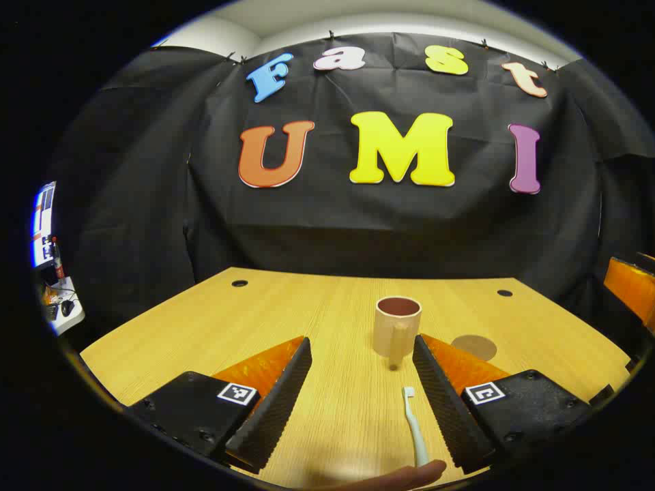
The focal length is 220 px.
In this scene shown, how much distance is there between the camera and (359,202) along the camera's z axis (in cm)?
65.0

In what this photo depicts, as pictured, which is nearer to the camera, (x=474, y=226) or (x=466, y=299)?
(x=466, y=299)

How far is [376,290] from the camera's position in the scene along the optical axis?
1.688 feet

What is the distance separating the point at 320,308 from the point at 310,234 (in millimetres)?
322

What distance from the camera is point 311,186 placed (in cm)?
67.5

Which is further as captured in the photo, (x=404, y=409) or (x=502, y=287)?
(x=502, y=287)

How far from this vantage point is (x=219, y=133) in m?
0.69

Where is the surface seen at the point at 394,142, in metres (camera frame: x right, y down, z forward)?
(0.197, -0.371, 0.594)

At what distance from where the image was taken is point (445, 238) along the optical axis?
610 mm

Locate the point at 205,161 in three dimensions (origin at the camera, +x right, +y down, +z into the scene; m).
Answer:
(-0.493, -0.367, 0.700)

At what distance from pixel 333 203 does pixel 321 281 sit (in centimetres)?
27.2

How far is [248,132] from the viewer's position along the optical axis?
694mm

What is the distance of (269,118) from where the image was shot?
676 mm

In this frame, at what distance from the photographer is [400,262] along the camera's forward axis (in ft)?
2.17

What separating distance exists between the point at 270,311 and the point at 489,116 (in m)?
0.93

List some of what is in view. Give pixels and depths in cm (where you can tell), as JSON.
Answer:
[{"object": "toothbrush", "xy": [415, 426]}, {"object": "desk", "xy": [205, 327], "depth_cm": 34.8}, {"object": "coaster", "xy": [474, 347], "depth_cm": 25.8}]

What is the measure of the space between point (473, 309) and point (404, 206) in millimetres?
390
